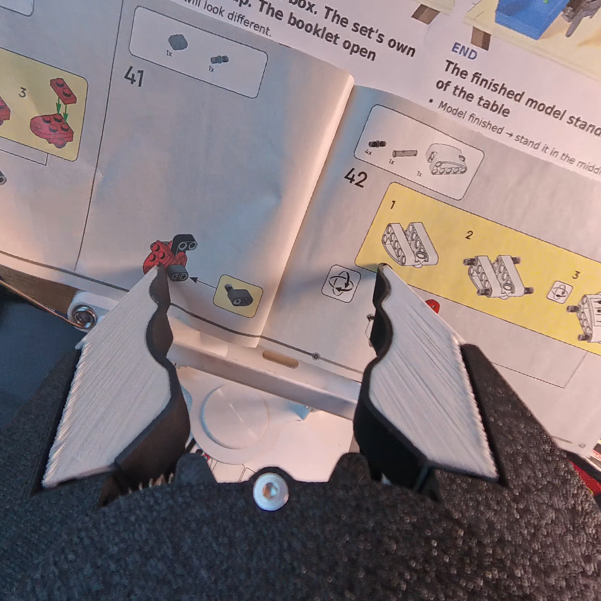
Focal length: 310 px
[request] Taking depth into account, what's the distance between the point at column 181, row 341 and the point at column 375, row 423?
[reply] distance from the point at column 181, row 341 to the point at column 375, row 423 is roughly 3.8 inches
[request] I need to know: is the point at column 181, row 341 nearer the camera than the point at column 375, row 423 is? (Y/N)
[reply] N
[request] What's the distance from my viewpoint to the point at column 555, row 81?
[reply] Measured from the camera, the point at column 555, row 81 is 5.4 inches away.
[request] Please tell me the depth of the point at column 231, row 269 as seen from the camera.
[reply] Seen from the camera, the point at column 231, row 269 lies at a depth of 5.3 inches.
